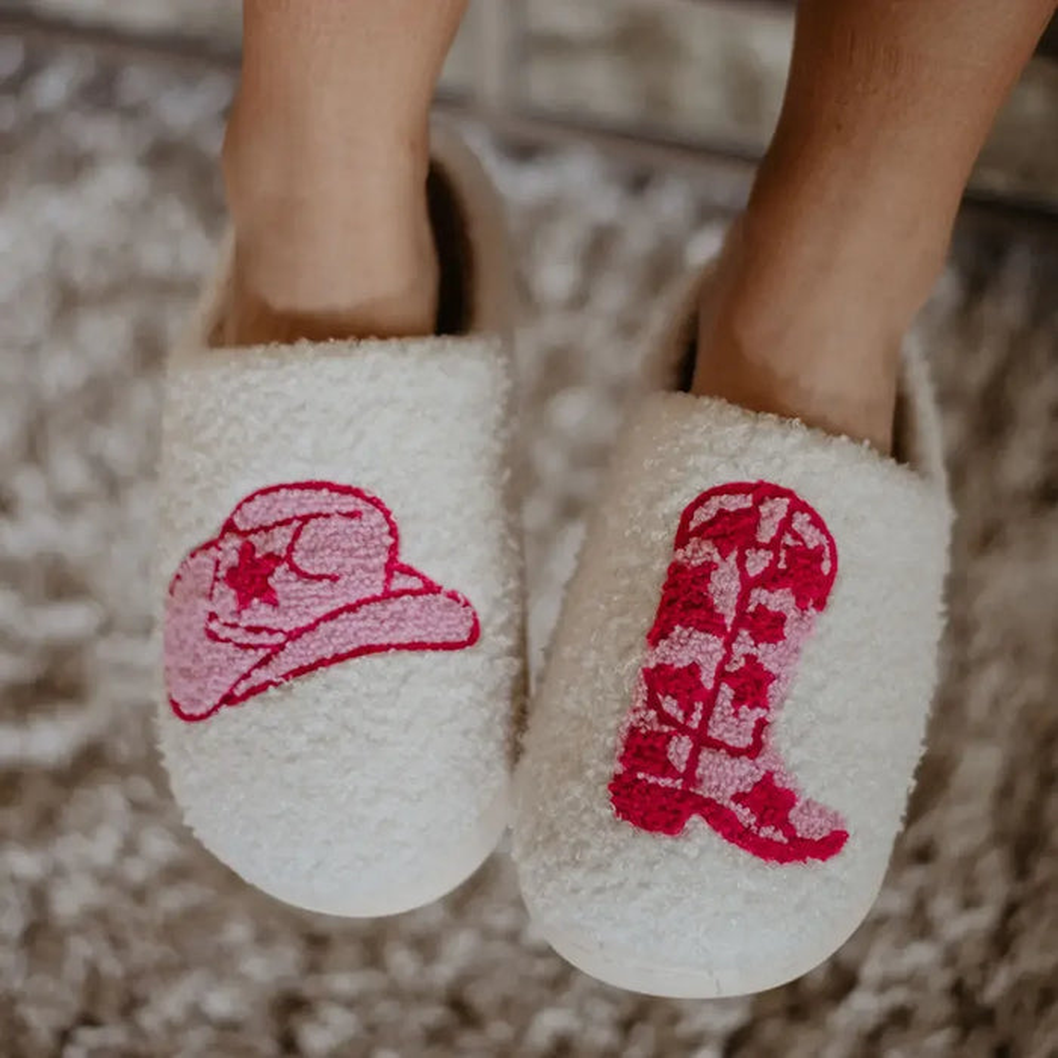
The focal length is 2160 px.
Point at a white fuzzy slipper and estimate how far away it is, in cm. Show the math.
Location: (346, 587)
Opposite edges: (316, 907), (437, 139)
Size in pixels = √((437 - 316)² + (907 - 139)²) = 777 px
Actual size ≈ 24.3 cm
Depth = focal length × actual size / size in pixels = 2160 × 24.3 / 777 = 67.6 cm
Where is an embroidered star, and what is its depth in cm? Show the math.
Location: (253, 578)
Opposite edges: (248, 540), (253, 602)
Size in pixels = √((253 - 248)² + (602 - 540)²) = 62 px
Actual size ≈ 1.9 cm
Depth = focal length × actual size / size in pixels = 2160 × 1.9 / 62 = 66.2 cm
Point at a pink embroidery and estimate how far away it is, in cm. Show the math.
Location: (730, 676)
Opposite edges: (715, 830), (751, 482)
Size in pixels = √((751 - 715)² + (830 - 482)²) = 350 px
Actual size ≈ 10.5 cm
Depth = focal length × actual size / size in pixels = 2160 × 10.5 / 350 = 64.8 cm
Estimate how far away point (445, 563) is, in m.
0.681
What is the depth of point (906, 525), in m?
0.679
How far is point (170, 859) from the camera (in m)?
0.788
